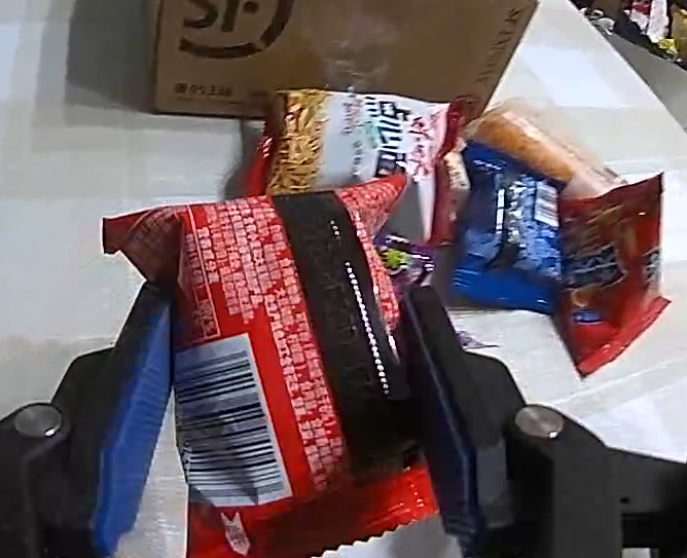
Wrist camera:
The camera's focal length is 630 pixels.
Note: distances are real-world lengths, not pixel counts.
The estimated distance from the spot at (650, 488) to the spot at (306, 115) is 26.4cm.
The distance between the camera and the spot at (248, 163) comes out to 35.0cm.
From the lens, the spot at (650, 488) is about 7.5cm away.
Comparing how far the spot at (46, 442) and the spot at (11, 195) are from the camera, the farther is the spot at (11, 195).
